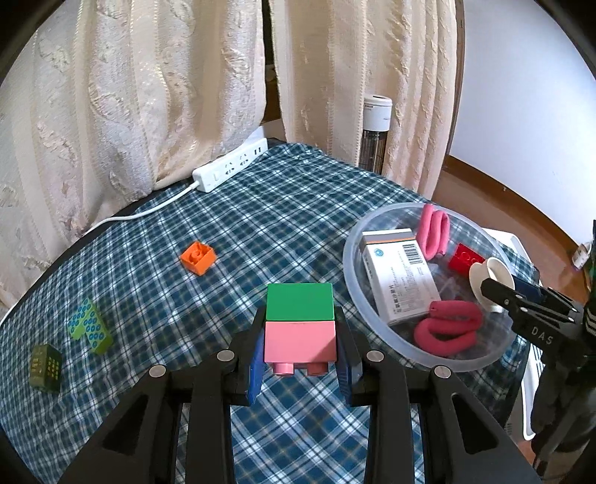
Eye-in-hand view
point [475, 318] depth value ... 17 centimetres
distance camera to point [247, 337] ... 9 centimetres
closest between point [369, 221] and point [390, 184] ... point [369, 221]
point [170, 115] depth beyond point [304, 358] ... 24 centimetres
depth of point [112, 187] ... 32 centimetres
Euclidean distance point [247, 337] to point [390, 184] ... 37 centimetres
